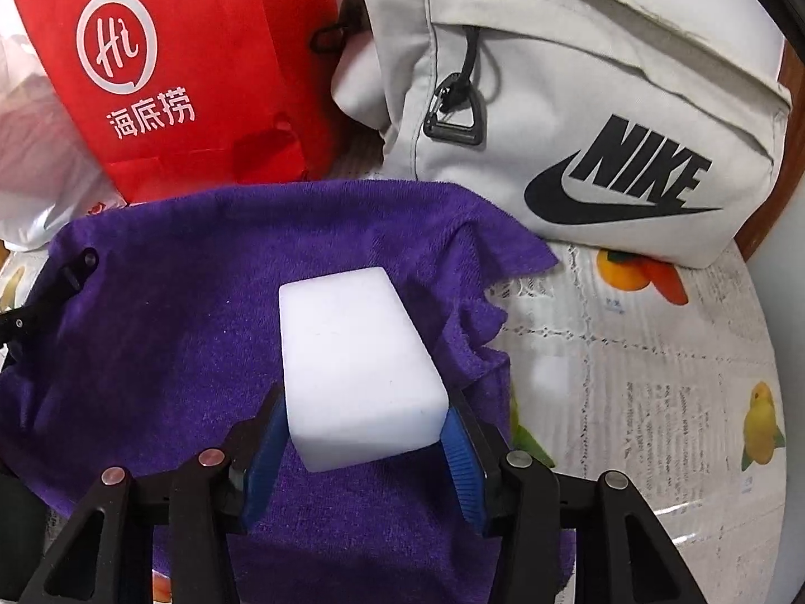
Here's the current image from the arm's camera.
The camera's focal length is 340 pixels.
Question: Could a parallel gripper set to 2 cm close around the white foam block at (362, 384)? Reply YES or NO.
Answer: NO

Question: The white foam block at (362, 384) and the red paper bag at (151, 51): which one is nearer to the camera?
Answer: The white foam block.

